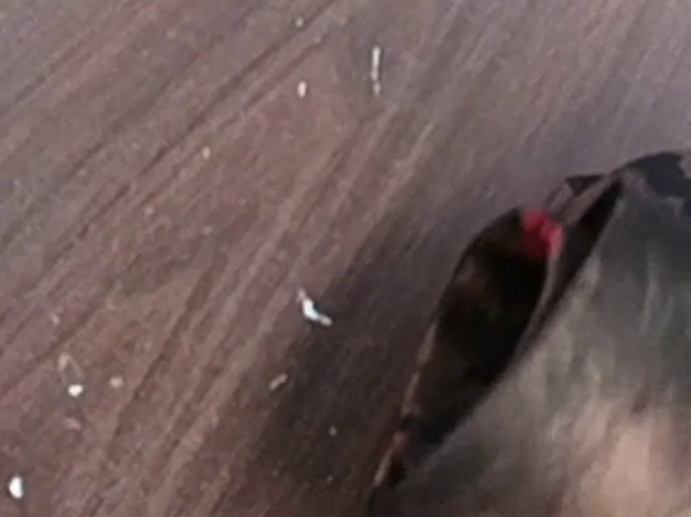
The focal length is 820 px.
> Tell me how far into the scene the spot at pixel [394, 52] sits, measured from the camera. Measure in centimetres.
about 19.6 centimeters
> The spot at pixel [23, 357] is how far from the camera (centimetres)?
about 15.1 centimeters
> Let me check the distance from the spot at pixel [350, 464] to the spot at pixel [245, 476]. Measure in centimetres.
about 2.0 centimeters
> Depth to the spot at pixel [584, 37], please. Measure in centimetres.
about 20.7 centimeters
> Measure the straight-line distance from the spot at pixel [120, 420] to the spot at pixel [584, 37]. Measure in centimetres.
about 15.0 centimeters
